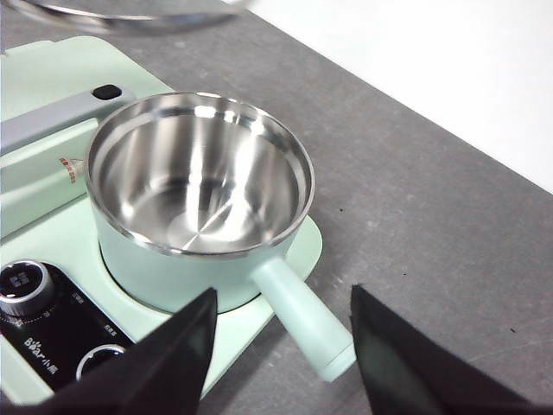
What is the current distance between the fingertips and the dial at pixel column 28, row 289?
21 cm

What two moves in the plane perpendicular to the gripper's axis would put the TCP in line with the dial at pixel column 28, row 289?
17 cm to the left; 7 cm down

